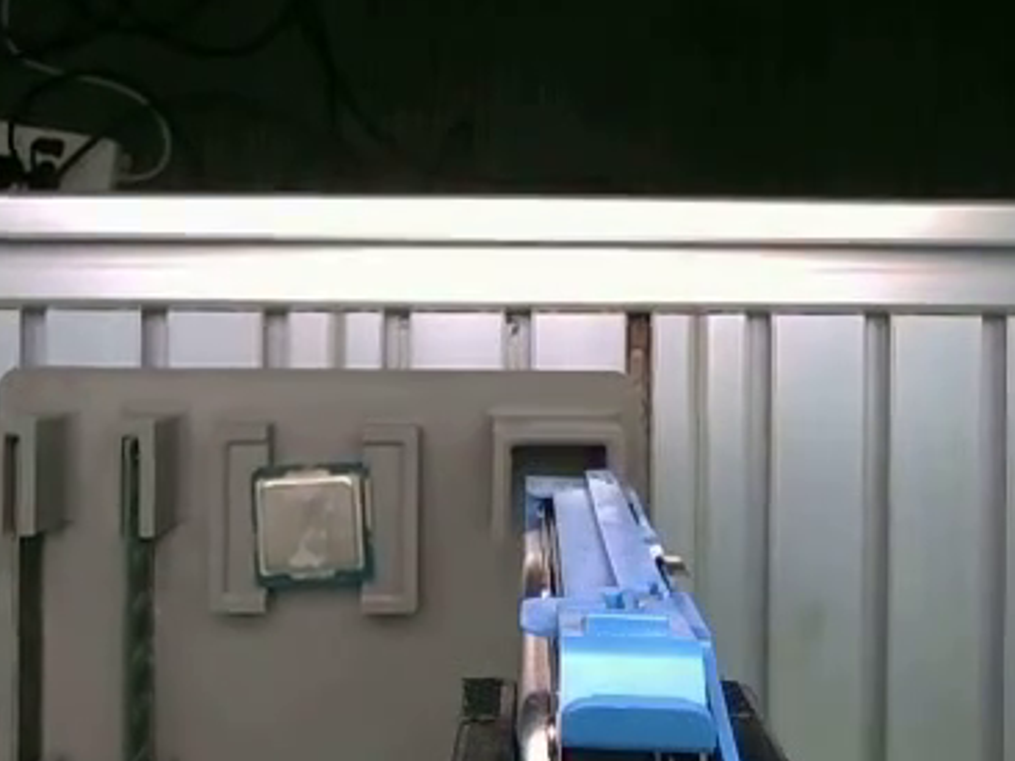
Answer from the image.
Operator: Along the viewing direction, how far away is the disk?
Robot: around 12.8 cm
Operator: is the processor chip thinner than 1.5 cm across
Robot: nope
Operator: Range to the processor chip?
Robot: around 33.9 cm
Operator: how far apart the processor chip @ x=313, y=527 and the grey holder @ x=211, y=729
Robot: around 7.7 cm
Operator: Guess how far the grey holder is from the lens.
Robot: around 35.0 cm
